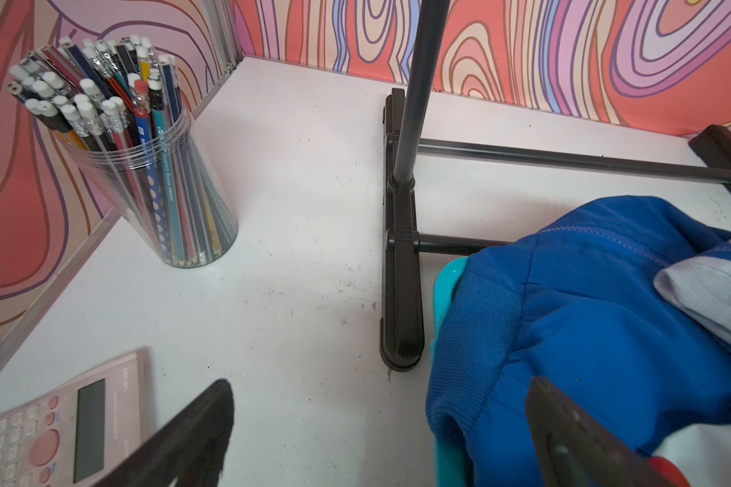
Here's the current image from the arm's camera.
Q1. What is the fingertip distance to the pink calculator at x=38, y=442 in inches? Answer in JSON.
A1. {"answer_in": 12}

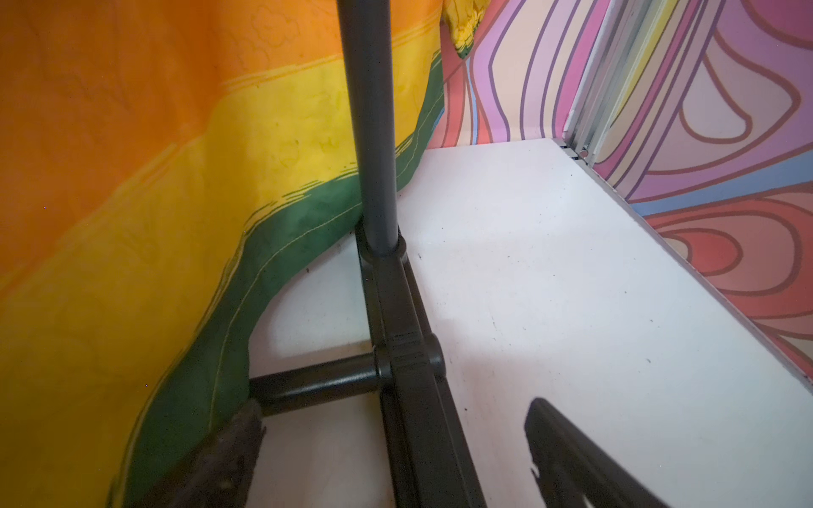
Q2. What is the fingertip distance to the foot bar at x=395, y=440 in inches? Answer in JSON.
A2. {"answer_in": 2}

